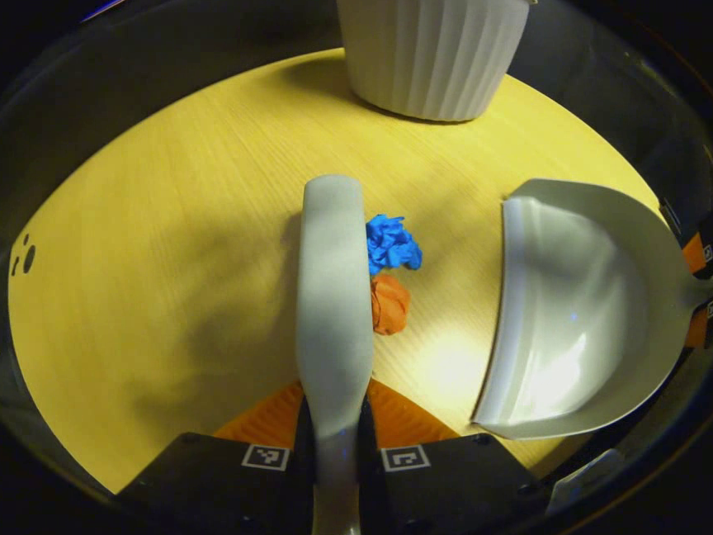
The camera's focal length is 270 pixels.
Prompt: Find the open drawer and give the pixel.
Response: I can't spot any open drawer.

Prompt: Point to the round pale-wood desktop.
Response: column 201, row 207

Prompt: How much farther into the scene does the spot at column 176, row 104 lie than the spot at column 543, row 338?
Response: 10 centimetres

